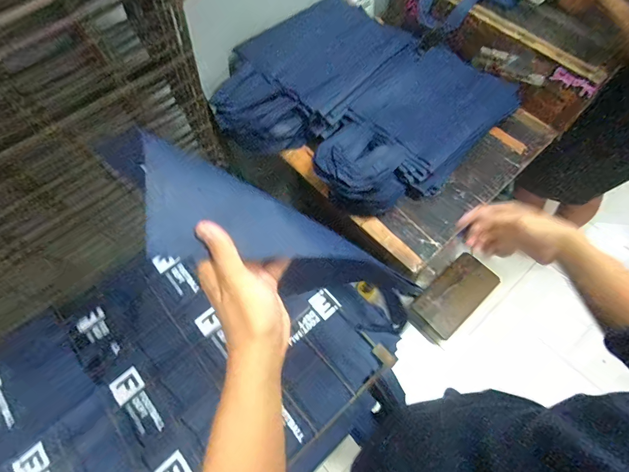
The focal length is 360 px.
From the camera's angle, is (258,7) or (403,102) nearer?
(403,102)

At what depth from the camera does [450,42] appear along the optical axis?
36.99 inches

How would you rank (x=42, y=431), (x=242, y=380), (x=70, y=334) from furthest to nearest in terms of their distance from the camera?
(x=70, y=334) → (x=42, y=431) → (x=242, y=380)

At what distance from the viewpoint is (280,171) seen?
0.90 metres

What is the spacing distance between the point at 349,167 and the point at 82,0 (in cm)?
56.6

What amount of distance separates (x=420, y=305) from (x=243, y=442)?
121.1 centimetres

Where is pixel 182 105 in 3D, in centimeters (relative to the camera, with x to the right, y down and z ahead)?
(-28.3, -28.3, 80.1)

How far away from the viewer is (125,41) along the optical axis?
73.2cm

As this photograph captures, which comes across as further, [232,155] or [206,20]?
[206,20]

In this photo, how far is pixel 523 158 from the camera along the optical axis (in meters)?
0.84

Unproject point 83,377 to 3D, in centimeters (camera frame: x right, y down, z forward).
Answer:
(-51.0, 31.5, 83.5)

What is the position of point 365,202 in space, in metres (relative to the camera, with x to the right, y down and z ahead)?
(0.113, -0.072, 0.768)

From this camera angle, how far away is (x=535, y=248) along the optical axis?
0.48 m

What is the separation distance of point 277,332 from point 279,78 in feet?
2.28

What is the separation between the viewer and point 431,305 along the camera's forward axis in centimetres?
137.6

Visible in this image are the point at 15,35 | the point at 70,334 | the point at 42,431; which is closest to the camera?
the point at 15,35

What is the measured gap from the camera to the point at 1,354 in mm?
852

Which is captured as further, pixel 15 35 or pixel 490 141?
pixel 490 141

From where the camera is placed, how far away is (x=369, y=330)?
80.4 centimetres

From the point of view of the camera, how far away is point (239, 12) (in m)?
1.63

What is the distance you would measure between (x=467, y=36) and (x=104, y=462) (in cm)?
127.0

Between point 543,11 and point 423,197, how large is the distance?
59.8 centimetres

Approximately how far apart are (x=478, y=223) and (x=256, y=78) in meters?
0.61
